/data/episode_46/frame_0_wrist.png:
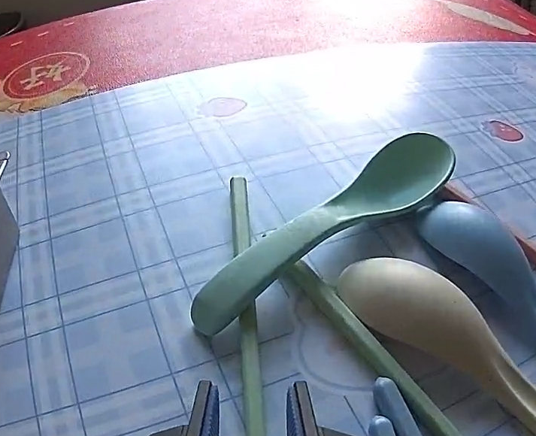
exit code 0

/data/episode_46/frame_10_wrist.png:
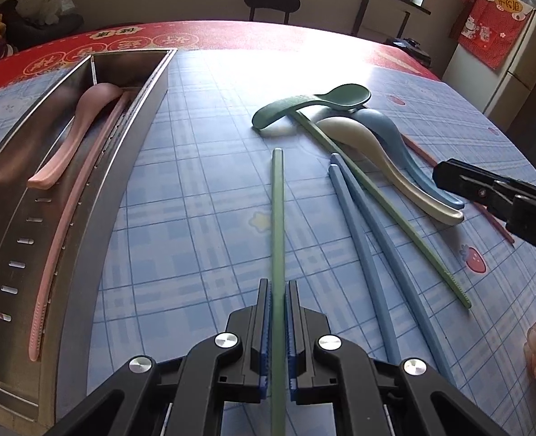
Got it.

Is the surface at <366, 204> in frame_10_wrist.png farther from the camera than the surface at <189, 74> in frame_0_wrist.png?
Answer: nope
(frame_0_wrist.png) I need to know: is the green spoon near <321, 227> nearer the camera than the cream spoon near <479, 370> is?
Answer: nope
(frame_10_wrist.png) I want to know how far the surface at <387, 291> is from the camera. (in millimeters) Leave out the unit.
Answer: 143
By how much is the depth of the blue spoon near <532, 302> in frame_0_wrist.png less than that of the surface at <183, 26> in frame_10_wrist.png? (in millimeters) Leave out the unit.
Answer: 240
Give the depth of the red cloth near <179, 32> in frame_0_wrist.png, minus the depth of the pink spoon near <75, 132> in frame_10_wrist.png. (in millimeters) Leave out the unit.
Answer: 202
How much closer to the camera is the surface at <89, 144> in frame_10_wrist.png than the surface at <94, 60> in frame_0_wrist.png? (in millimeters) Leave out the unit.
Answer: 162
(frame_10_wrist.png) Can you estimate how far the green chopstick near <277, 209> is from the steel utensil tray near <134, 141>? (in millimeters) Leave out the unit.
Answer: 98
